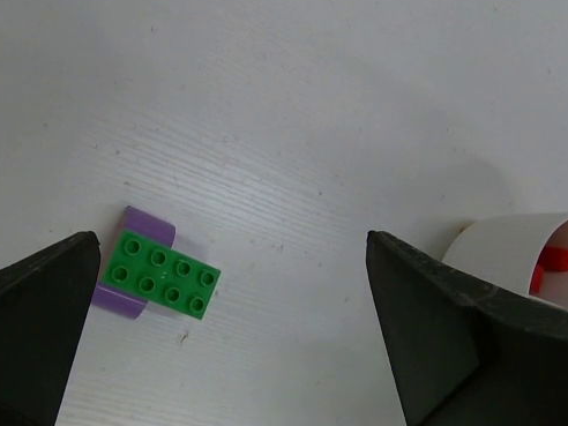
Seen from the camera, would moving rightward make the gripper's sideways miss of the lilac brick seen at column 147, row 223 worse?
Yes
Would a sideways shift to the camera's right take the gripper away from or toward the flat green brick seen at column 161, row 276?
Away from
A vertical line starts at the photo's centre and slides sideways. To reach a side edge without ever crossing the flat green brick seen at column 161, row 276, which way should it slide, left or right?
Right
